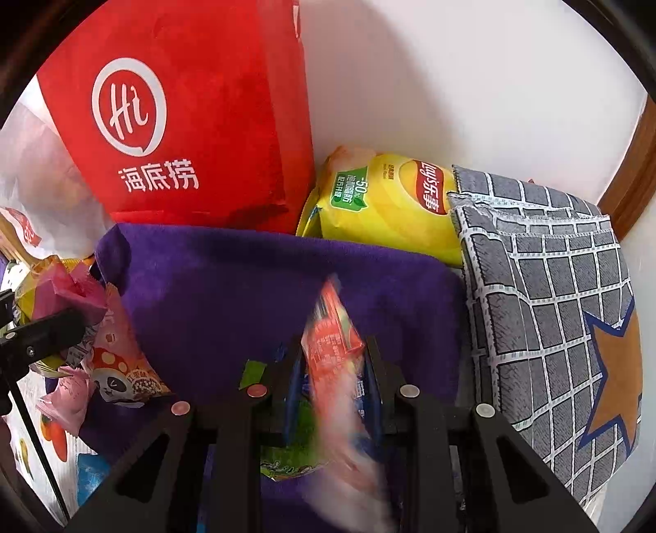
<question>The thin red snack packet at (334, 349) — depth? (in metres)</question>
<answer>Its depth is about 0.103 metres.</answer>
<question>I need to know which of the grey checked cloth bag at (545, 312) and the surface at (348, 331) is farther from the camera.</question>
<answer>Looks like the grey checked cloth bag at (545, 312).</answer>
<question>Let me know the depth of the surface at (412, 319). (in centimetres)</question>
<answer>The depth is 16.7 centimetres.</answer>
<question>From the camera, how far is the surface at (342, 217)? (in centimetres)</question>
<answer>About 19.0 centimetres.</answer>
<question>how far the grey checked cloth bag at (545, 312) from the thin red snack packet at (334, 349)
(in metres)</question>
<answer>My estimate is 0.187 metres.</answer>
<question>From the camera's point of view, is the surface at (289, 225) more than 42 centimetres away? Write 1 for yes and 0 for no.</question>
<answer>0</answer>
